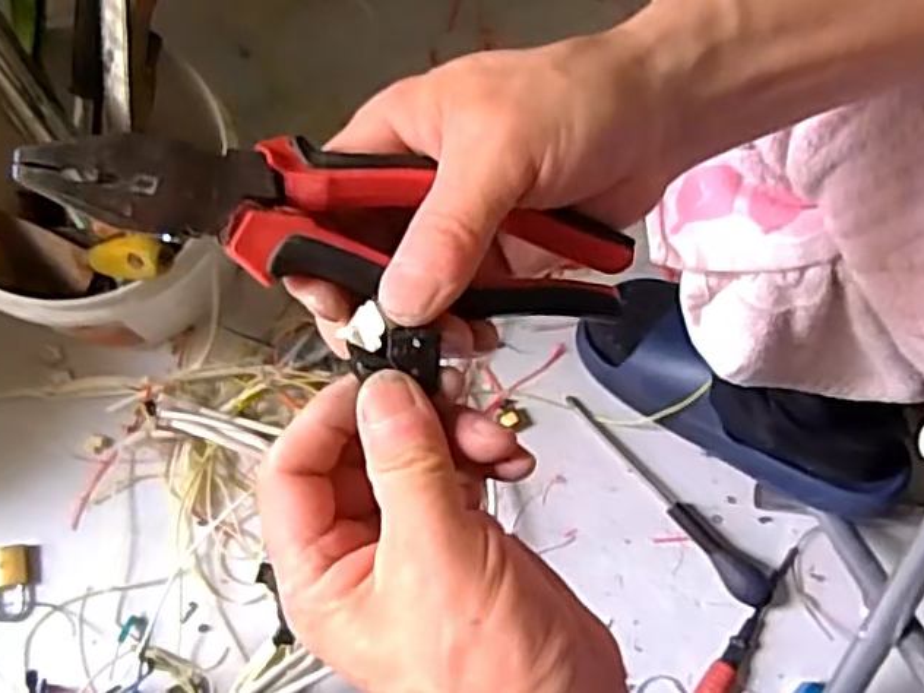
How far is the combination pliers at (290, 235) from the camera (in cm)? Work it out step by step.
Edge pixels: (13, 161), (624, 270)
Actual size across the view ≈ 19.4 cm
Size in the image = √((624 - 13)² + (270 - 161)²) = 621 px
Focal length ≈ 880 px
Distance from the camera = focal length × actual size / size in the image = 880 × 19.4 / 621 = 27.5 cm
